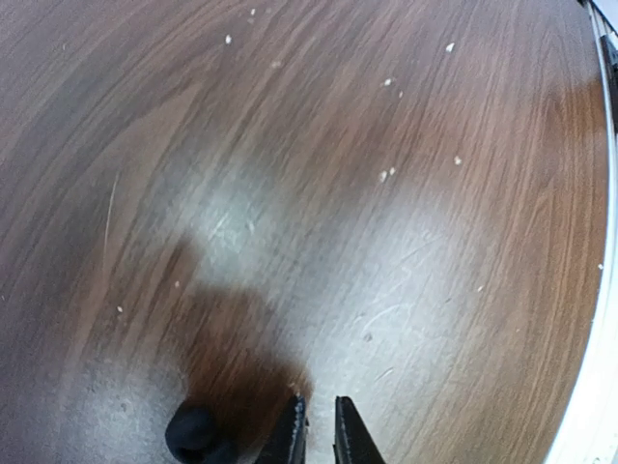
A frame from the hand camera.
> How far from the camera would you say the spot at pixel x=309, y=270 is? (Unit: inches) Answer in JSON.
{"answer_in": 4.6}
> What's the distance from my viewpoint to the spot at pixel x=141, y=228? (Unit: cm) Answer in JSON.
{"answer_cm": 10.2}
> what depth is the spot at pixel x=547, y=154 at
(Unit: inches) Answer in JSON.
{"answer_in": 6.6}
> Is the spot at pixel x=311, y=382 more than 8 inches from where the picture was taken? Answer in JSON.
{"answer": false}
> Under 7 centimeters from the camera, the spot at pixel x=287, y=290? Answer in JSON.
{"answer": false}
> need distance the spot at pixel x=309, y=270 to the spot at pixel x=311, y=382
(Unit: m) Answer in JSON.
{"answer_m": 0.041}
